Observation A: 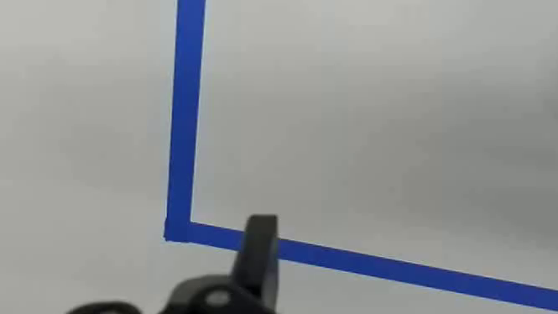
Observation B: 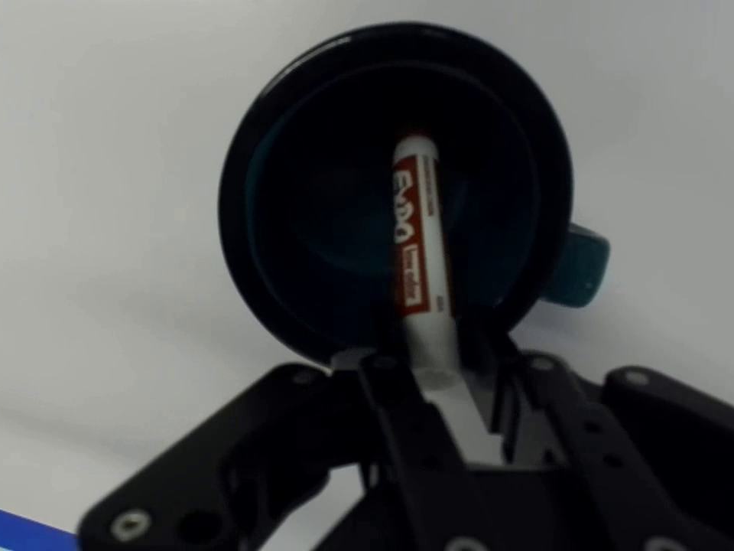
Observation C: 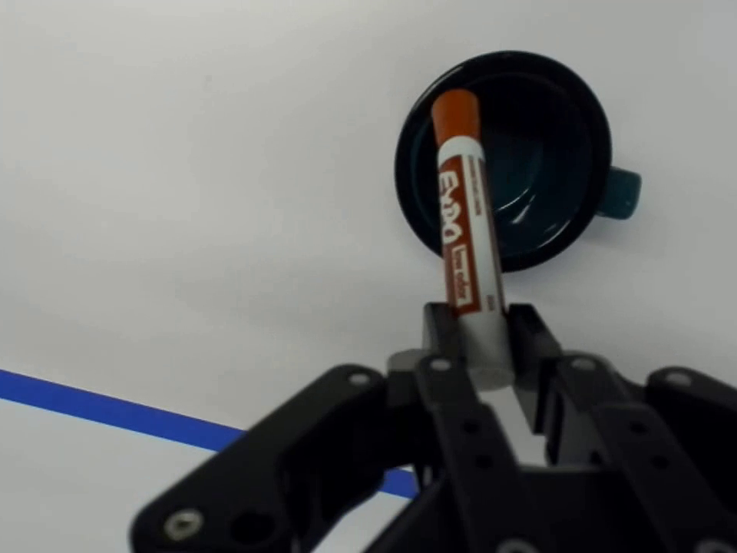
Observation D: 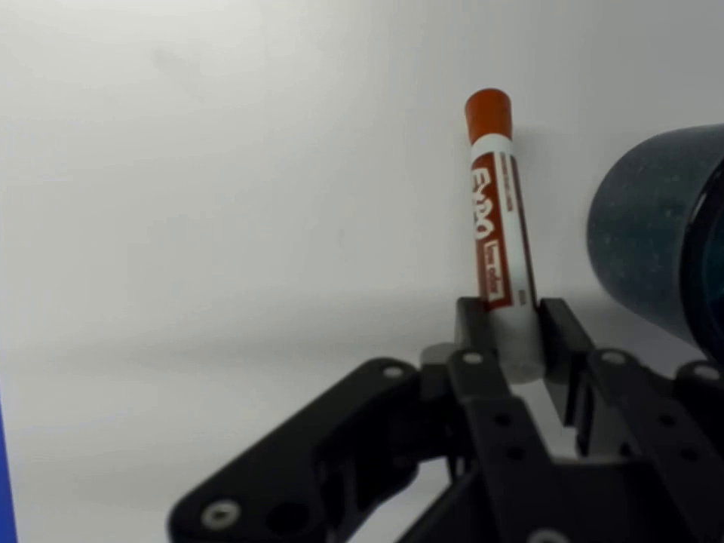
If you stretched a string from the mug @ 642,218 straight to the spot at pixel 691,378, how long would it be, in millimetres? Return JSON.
{"result_mm": 116}
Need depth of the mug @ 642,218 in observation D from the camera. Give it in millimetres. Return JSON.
{"result_mm": 212}
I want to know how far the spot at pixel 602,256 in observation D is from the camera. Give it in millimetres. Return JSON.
{"result_mm": 249}
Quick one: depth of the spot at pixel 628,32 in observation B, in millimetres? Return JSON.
{"result_mm": 237}
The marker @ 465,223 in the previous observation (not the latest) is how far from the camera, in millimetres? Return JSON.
{"result_mm": 195}
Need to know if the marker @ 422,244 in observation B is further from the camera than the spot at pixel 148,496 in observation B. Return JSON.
{"result": true}
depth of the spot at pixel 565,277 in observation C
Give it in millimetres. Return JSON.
{"result_mm": 372}
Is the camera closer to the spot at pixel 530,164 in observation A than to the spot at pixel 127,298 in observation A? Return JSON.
{"result": true}
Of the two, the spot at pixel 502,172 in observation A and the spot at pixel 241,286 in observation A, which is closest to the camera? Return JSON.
{"result": "spot at pixel 241,286 in observation A"}
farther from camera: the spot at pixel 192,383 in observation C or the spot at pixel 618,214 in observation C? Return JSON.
{"result": "spot at pixel 192,383 in observation C"}
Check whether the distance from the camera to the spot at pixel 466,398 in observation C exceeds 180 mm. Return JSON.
{"result": false}
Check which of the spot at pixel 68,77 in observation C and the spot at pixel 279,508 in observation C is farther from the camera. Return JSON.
{"result": "spot at pixel 68,77 in observation C"}
